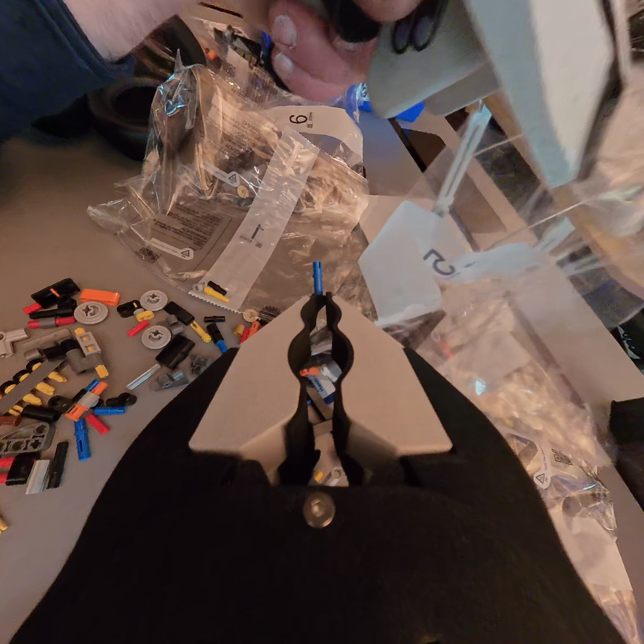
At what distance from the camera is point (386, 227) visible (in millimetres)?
164

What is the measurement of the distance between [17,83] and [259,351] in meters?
0.213

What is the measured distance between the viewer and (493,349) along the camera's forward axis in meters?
0.273

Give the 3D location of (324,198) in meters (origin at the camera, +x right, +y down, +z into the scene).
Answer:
(0.003, -0.137, 0.299)

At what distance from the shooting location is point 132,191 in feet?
0.744

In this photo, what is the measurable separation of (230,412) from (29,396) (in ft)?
0.582

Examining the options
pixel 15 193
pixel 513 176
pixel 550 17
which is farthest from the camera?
pixel 513 176

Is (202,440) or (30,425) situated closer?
(202,440)

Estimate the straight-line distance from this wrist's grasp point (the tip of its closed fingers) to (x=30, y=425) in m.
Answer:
0.188

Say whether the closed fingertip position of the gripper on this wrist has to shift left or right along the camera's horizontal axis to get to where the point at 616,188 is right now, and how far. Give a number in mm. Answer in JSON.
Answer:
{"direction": "right", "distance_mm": 112}

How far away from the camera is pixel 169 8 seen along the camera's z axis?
140 millimetres

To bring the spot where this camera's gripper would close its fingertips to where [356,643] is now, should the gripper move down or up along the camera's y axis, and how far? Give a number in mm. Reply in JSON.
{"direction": "down", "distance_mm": 58}

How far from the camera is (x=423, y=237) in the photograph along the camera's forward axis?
151 millimetres

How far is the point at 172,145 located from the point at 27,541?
29.3 cm

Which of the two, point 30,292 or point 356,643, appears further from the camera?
point 30,292

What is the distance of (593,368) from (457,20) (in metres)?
0.446

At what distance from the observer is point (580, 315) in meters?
0.401

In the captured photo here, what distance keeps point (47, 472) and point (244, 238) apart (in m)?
0.217

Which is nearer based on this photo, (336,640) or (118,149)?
(336,640)

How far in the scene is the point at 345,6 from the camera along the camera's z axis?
8.2 cm

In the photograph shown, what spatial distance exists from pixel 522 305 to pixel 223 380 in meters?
0.415

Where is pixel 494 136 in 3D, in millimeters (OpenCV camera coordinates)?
(219, -236, 343)

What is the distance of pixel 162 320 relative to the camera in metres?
0.212

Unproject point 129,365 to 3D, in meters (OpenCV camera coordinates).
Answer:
(-0.136, 0.030, 0.191)

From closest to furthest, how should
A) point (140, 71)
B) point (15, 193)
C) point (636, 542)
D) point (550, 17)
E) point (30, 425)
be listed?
point (550, 17) → point (30, 425) → point (15, 193) → point (636, 542) → point (140, 71)

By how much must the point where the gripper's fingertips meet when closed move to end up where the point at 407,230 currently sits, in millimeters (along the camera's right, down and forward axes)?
(49, -38, 3)

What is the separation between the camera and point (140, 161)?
0.893 ft
